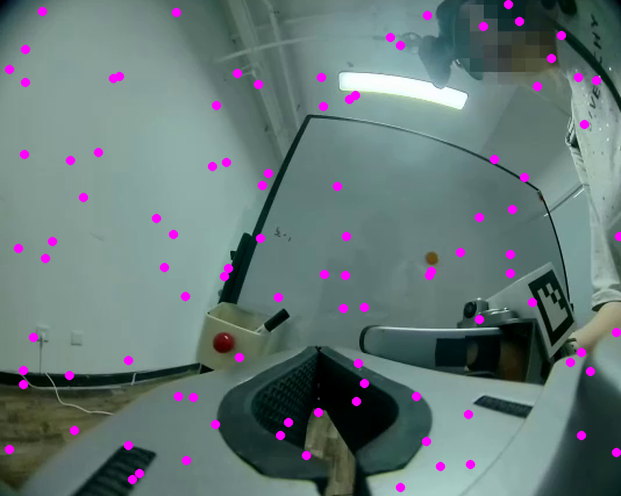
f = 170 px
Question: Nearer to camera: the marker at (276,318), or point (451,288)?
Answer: marker at (276,318)

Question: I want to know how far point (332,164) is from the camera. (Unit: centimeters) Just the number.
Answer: 51.9

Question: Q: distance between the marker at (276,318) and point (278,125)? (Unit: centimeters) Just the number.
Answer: 281.4

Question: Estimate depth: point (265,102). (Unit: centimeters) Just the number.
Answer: 188.5

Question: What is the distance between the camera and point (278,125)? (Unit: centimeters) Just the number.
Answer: 229.4

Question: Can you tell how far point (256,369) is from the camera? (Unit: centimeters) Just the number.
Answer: 7.4

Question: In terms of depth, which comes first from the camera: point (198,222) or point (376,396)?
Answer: point (376,396)

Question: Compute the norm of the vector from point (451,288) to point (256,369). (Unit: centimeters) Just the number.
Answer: 45.9

